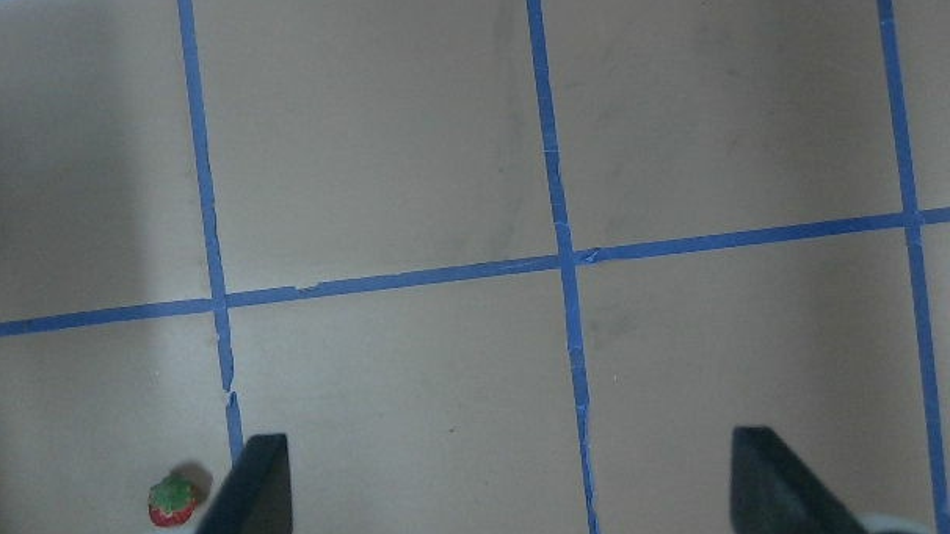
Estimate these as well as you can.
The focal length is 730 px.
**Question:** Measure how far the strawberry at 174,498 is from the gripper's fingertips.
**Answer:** The distance separating the strawberry at 174,498 from the fingertips is 408 mm.

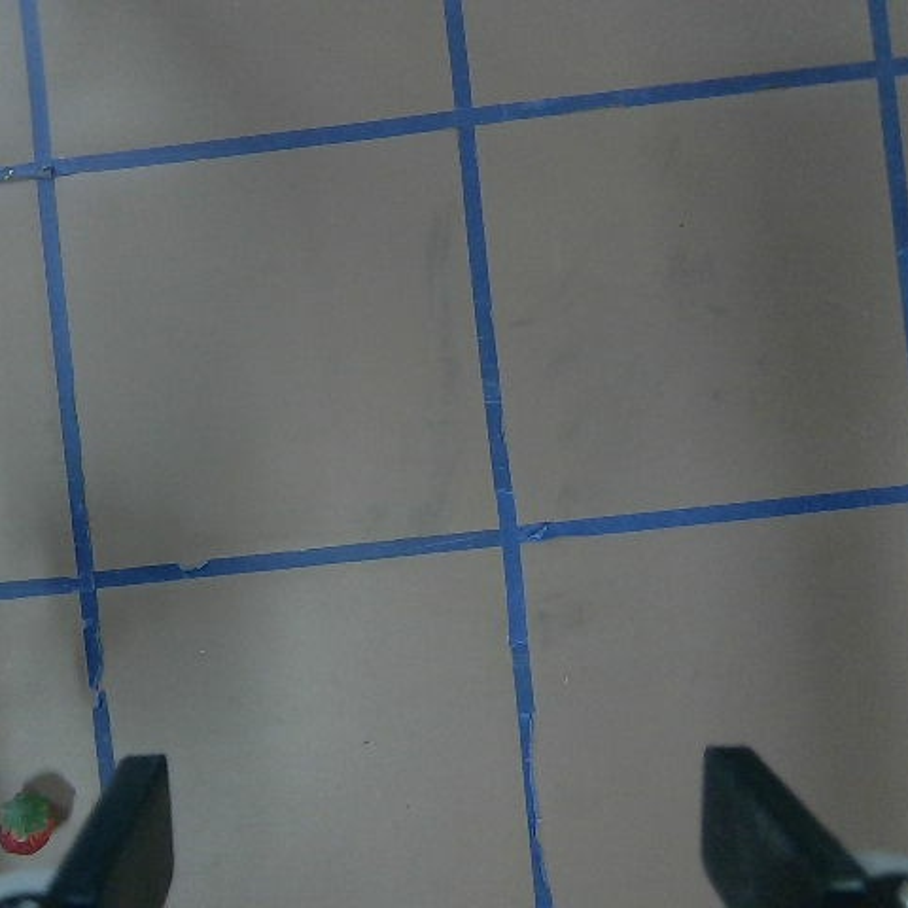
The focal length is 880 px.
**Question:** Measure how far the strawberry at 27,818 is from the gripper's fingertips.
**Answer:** The distance separating the strawberry at 27,818 from the fingertips is 401 mm.

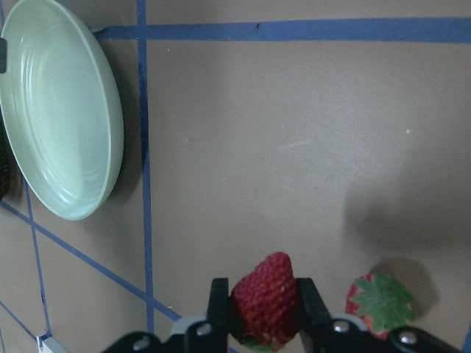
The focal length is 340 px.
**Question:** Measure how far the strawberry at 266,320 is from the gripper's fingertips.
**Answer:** The distance separating the strawberry at 266,320 from the fingertips is 34 mm.

